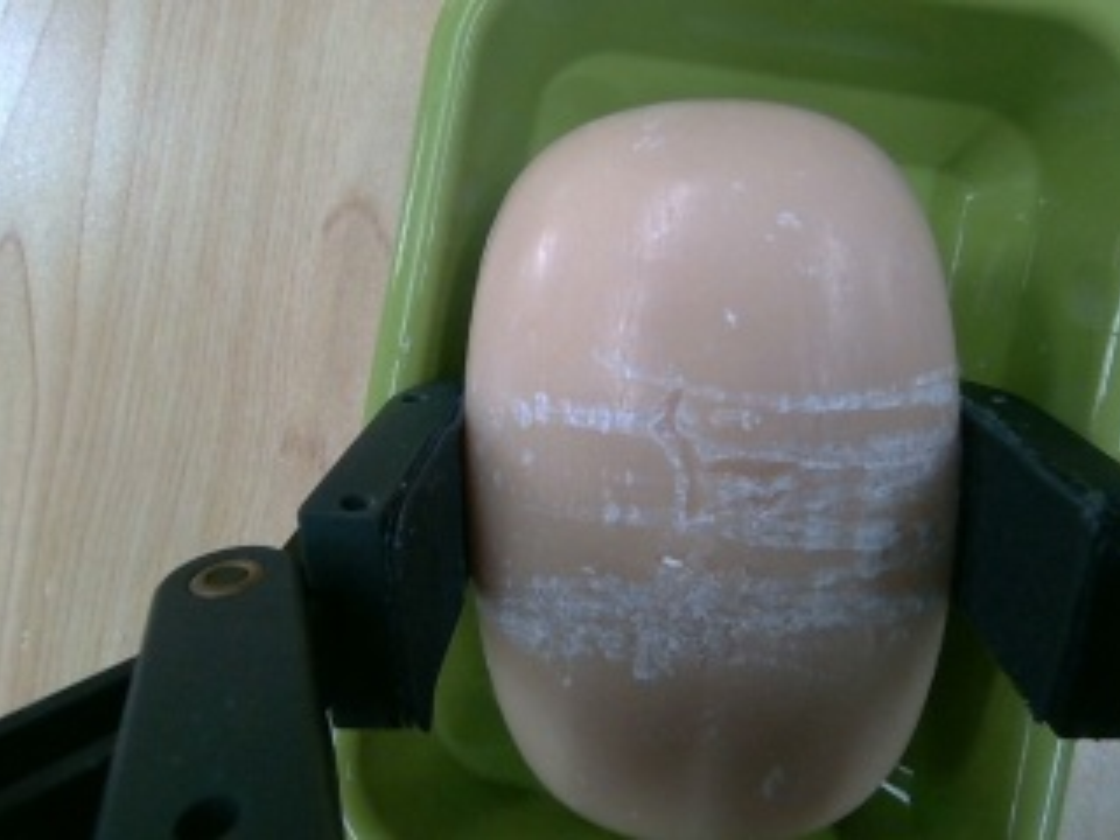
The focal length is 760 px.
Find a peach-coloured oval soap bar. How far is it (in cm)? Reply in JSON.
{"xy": [712, 369], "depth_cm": 6.9}
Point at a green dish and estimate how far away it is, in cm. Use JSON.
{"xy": [1027, 99], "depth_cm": 9.7}
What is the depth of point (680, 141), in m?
0.074
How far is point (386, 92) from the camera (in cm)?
12.7
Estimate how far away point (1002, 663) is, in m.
0.076
